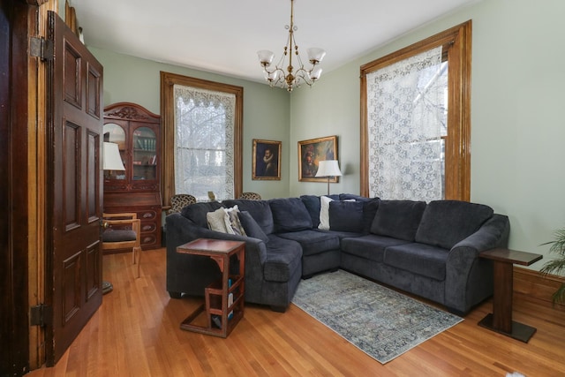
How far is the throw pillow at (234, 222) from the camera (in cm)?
293.8
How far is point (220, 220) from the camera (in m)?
2.795
